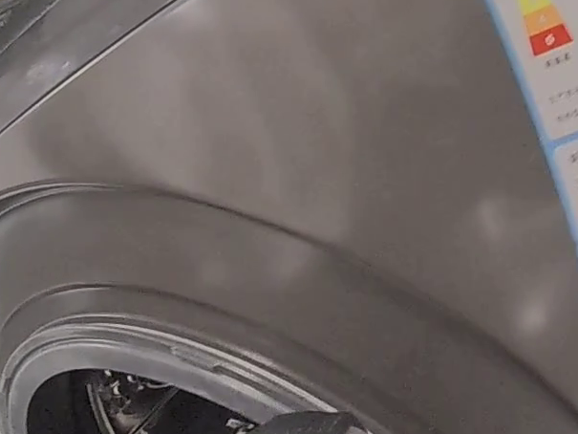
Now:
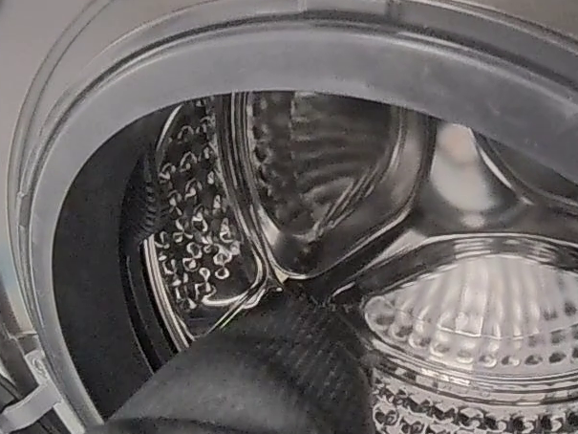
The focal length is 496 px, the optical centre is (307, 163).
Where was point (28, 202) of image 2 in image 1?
[8, 382]
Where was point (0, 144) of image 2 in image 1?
out of view
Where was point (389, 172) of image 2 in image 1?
hidden
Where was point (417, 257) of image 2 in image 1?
hidden
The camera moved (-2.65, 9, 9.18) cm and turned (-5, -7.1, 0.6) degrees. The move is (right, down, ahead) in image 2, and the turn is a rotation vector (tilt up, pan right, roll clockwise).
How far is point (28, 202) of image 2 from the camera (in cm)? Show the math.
In image 1: (8, 382)
Lens distortion: too large to triangulate
Depth by eye ≈ 18.3 cm
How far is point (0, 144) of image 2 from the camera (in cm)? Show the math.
In image 1: out of view, so can't triangulate
Depth by eye ≈ 19.3 cm
